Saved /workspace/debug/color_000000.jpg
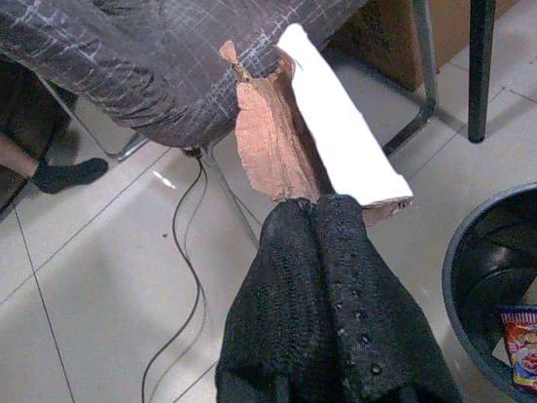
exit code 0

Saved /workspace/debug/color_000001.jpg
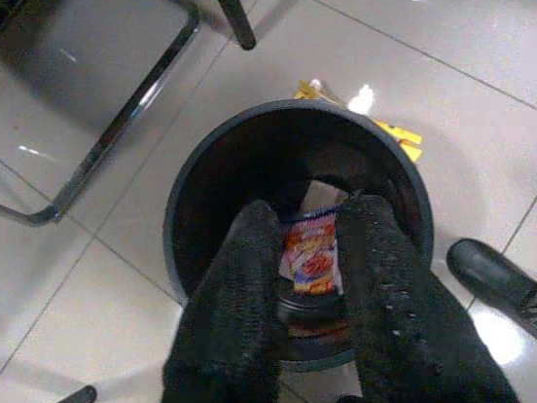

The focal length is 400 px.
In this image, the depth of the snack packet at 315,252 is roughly 562 millimetres.
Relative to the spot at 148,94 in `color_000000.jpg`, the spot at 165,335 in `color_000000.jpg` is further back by 366 millimetres.
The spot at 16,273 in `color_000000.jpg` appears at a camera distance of 1061 millimetres.
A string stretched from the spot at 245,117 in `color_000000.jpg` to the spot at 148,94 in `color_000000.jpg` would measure 347 millimetres.
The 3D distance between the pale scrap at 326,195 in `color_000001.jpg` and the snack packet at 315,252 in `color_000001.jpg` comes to 87 millimetres.
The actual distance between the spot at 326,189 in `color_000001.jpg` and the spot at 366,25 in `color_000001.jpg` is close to 286 millimetres.
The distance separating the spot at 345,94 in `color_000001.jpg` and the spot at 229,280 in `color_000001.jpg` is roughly 600 millimetres.
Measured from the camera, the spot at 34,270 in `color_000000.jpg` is 1037 millimetres away.
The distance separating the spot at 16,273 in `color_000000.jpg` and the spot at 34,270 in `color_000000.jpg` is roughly 69 millimetres.
